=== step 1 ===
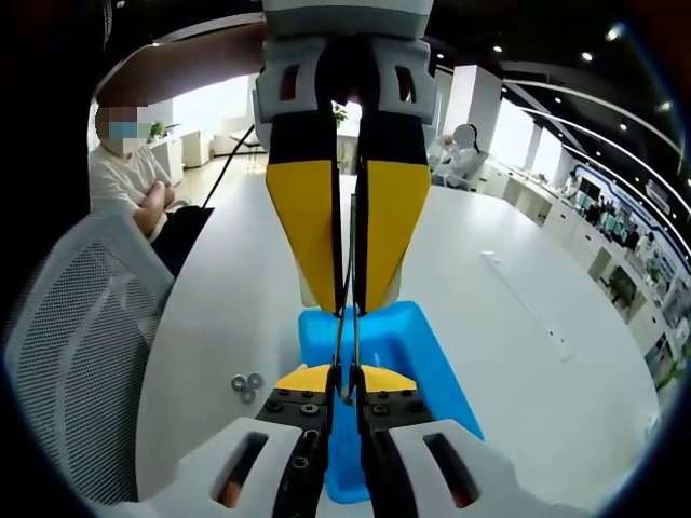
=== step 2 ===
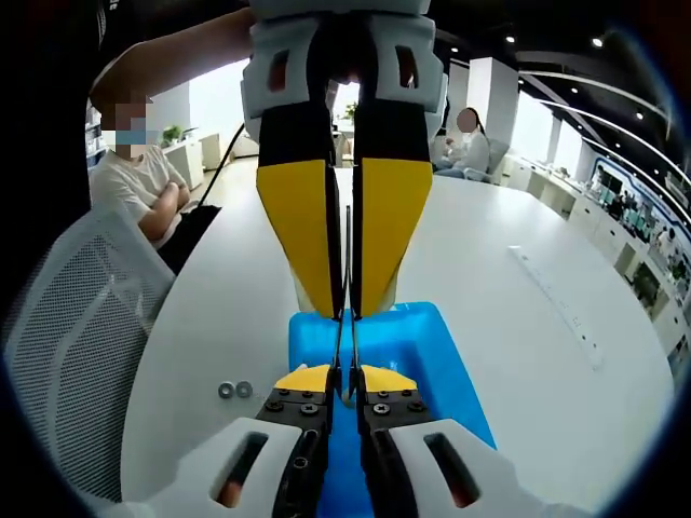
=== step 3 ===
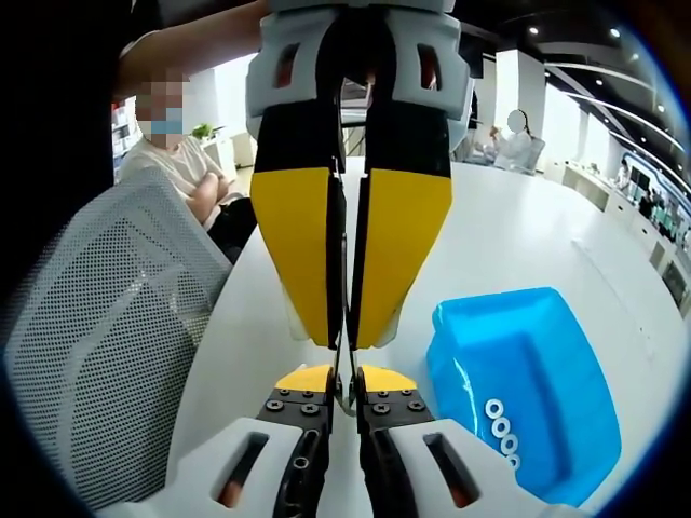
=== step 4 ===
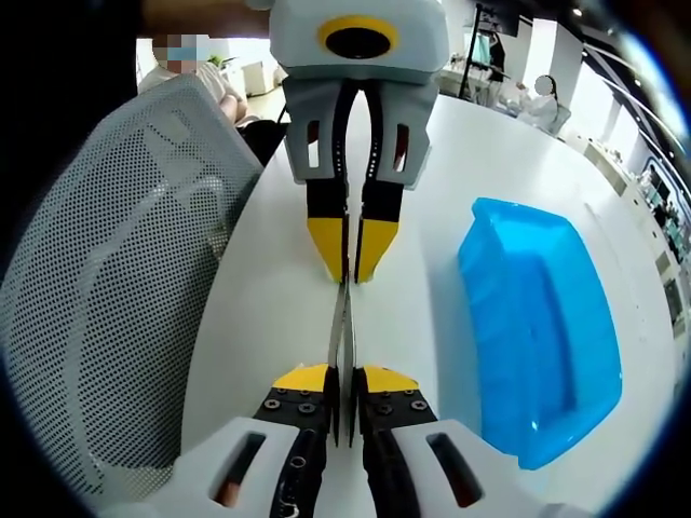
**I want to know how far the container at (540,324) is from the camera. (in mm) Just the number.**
131

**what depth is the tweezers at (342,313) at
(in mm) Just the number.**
143

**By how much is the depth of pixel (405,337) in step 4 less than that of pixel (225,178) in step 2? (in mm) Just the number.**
2775

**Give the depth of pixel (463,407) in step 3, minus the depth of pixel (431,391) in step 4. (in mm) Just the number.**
-26

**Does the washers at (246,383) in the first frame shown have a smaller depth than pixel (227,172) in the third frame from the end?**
Yes.

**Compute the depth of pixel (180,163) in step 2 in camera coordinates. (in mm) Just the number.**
2253

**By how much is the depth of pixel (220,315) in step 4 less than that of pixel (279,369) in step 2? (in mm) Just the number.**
42

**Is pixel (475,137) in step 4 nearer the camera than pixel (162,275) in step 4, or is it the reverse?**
pixel (162,275) in step 4

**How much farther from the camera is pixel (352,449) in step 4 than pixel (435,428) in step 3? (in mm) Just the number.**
44

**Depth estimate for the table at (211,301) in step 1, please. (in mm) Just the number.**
252

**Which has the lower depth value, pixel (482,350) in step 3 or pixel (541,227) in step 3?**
pixel (482,350) in step 3

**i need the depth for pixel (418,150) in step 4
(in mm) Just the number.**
106

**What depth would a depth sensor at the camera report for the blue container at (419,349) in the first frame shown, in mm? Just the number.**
210

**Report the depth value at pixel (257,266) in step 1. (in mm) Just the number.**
320

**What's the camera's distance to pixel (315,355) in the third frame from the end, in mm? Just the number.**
184

